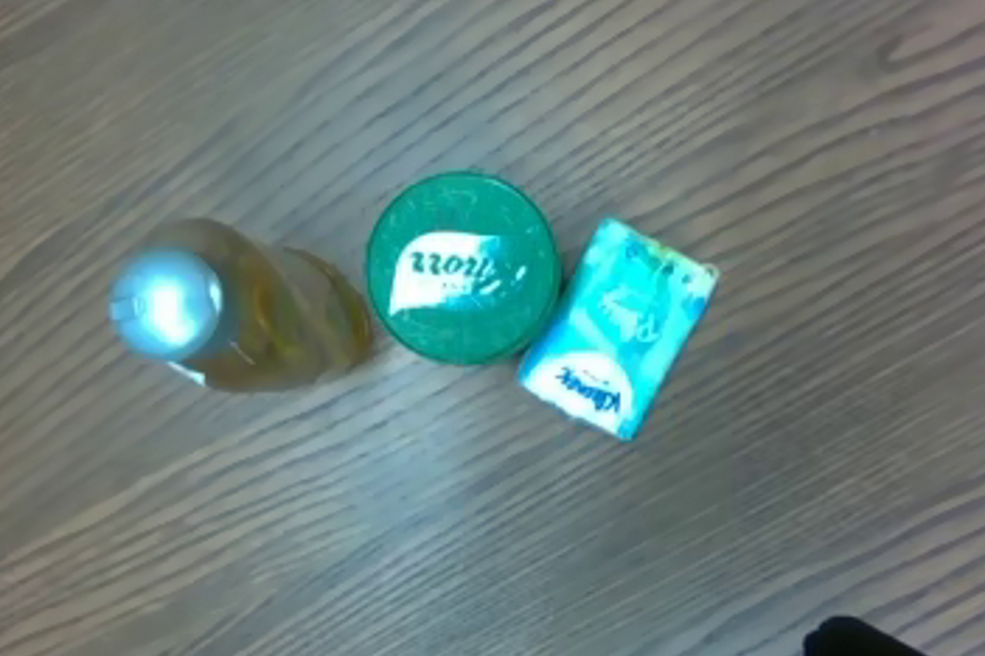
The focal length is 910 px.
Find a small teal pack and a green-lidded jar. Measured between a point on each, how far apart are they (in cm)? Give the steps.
Small teal pack: at (601, 357), depth ≈ 34.7 cm
Green-lidded jar: at (464, 259), depth ≈ 29.7 cm
Offset across the image ≈ 6.7 cm
Depth offset = 34.7 - 29.7 = 5.0 cm
Distance = √(offset across the image² + depth offset²) = √(6.7² + 5.0²) = 8.4 cm
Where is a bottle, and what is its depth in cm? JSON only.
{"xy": [234, 306], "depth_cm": 24.0}
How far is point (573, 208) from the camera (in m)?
0.38
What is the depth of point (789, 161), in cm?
36.2
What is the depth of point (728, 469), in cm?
36.5
